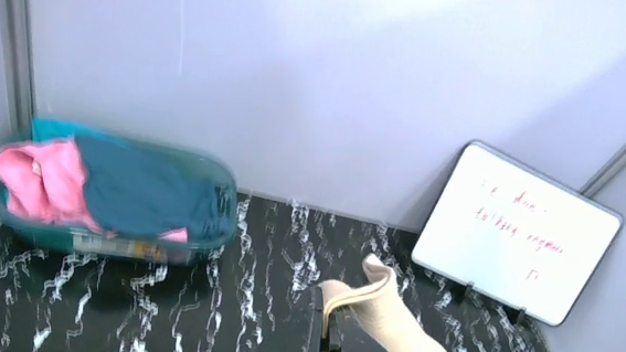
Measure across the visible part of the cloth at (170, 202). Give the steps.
True size ≈ 21.3 cm
Edges: (86, 179), (220, 216)
Apparent size = √((220 - 86)² + (216 - 179)²) = 139 px
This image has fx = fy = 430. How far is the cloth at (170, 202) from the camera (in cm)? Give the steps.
Distance from the camera = focal length · true size / apparent size = 430 · 21.3 / 139 = 65.9 cm
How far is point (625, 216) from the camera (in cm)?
96.7
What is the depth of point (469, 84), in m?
0.824
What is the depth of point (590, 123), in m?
0.921
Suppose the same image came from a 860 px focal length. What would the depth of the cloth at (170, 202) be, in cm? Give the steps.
Distance from the camera = focal length · true size / apparent size = 860 · 21.3 / 139 = 131.8 cm
